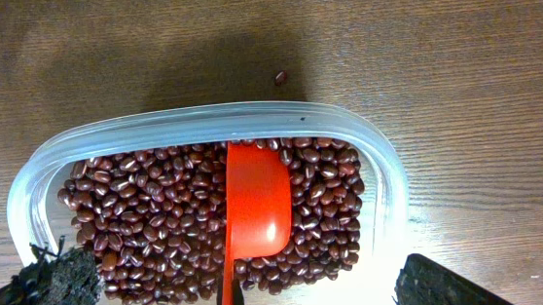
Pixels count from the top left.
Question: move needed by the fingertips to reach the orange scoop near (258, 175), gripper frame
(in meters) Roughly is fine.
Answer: Right 0.00 m; up 0.00 m; forward 0.05 m.

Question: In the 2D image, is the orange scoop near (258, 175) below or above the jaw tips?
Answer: Above.

